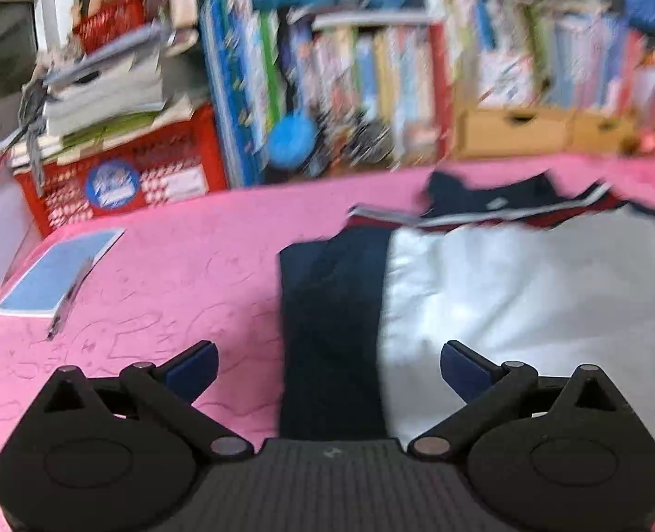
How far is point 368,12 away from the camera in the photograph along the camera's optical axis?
1.357 ft

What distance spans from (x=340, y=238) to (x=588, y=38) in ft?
2.16

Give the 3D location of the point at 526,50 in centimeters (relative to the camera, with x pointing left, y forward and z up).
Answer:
(-36.9, 47.2, 40.0)

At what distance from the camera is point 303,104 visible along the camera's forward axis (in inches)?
18.43

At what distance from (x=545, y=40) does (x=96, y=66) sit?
2.450ft

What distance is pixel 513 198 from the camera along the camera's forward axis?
35.1cm

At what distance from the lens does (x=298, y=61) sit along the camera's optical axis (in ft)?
1.42

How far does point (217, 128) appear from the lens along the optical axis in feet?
1.44

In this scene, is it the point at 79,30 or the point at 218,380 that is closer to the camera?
the point at 218,380

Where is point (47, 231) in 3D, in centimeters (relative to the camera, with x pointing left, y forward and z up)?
(49.0, 45.7, 5.8)

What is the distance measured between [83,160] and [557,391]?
0.58 metres

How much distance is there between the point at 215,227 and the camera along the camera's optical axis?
0.40 meters

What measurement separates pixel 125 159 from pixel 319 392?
441mm

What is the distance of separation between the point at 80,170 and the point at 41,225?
0.14 metres

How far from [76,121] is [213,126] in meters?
0.20

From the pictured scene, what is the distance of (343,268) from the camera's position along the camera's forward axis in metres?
0.25

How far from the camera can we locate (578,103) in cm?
48.4

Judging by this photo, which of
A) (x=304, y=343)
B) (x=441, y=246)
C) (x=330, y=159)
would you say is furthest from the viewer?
(x=330, y=159)

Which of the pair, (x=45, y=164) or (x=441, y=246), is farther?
(x=45, y=164)

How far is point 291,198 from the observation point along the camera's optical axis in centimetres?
44.3

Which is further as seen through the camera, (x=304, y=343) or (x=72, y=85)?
(x=72, y=85)

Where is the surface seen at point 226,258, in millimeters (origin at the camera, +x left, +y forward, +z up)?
(102, 342, 8)

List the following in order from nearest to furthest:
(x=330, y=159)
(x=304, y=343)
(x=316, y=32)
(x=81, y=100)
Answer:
(x=304, y=343) → (x=81, y=100) → (x=316, y=32) → (x=330, y=159)
